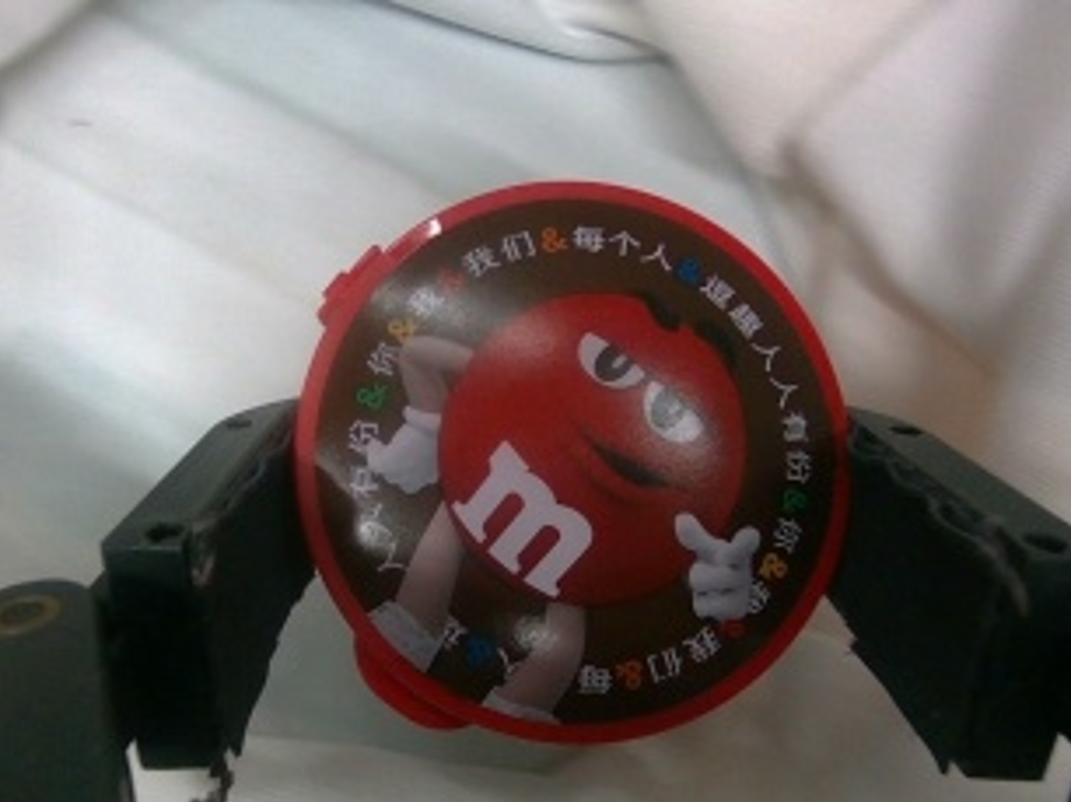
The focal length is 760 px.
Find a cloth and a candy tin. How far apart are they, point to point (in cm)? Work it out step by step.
Cloth: at (57, 264), depth: about 15.7 cm
Candy tin: at (572, 460), depth: about 8.8 cm
Offset in the image plane: about 10.5 cm
Depth offset = 15.7 - 8.8 = 6.9 cm
Straight-line distance = sqrt(offset in the image plane^2 + depth offset^2) = sqrt(10.5^2 + 6.9^2) = 12.6 cm
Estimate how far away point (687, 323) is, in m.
0.09
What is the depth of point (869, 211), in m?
0.13
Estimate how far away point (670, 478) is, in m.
0.09
